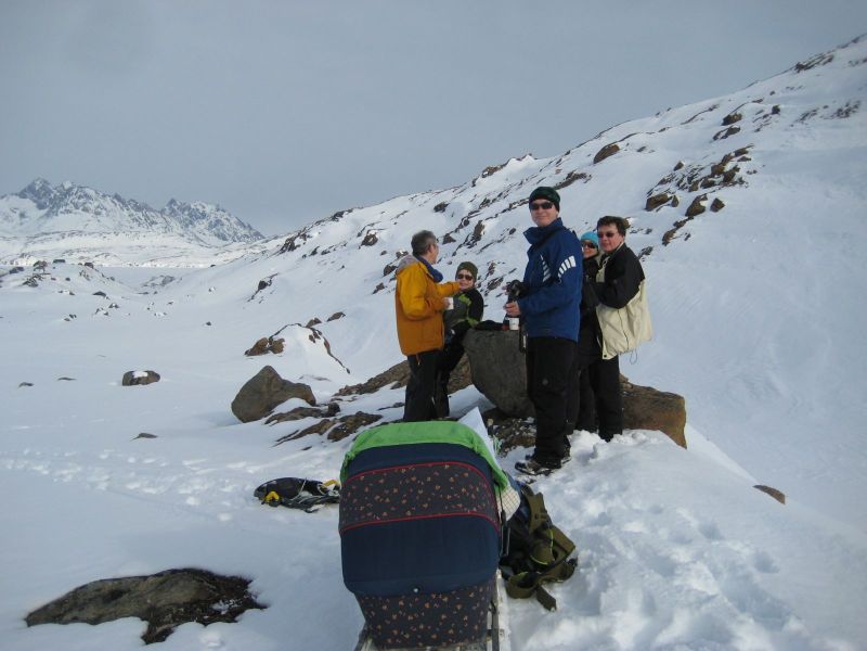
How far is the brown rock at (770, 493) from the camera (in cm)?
603.1
